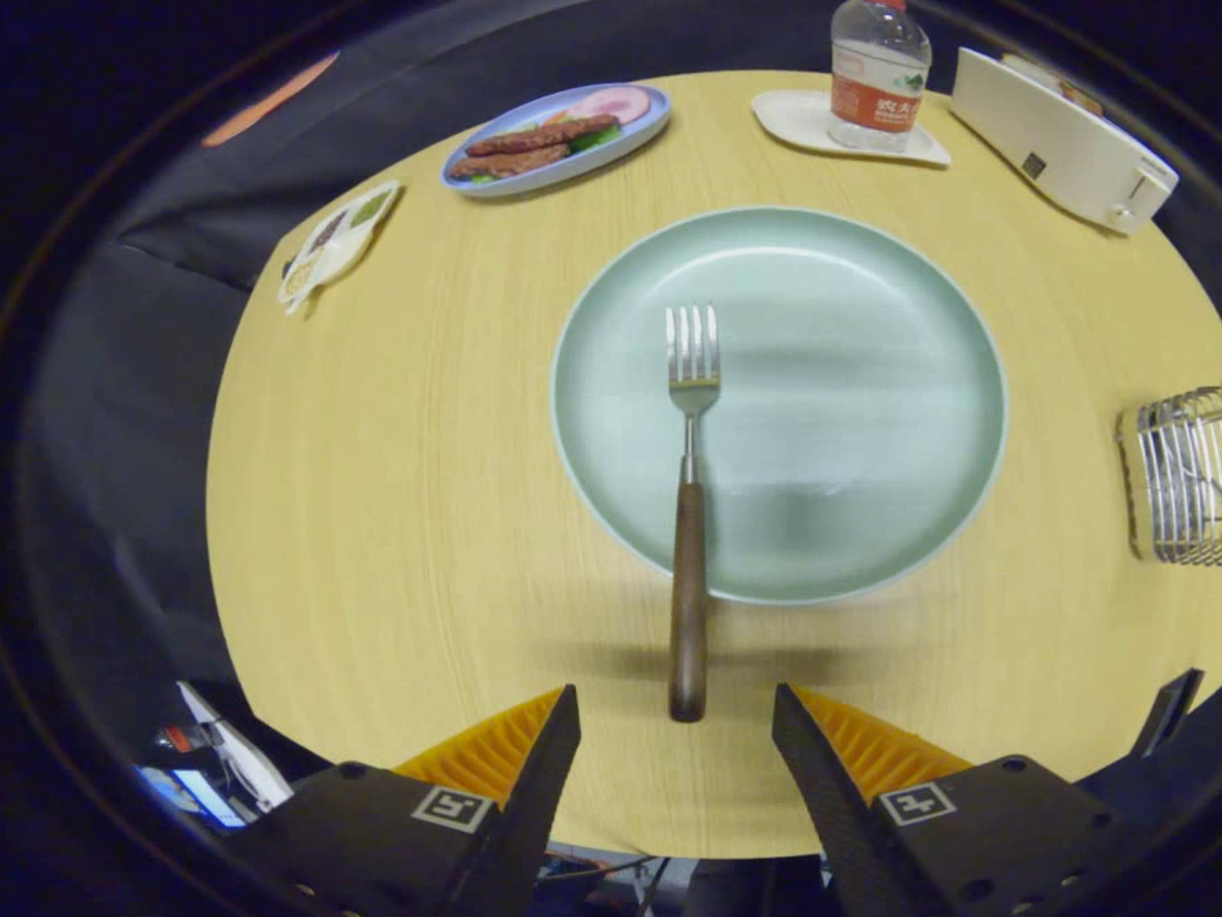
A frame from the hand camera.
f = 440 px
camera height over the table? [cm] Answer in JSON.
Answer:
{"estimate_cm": 20.1}
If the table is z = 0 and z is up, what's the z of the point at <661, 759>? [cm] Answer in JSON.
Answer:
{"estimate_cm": 0.0}
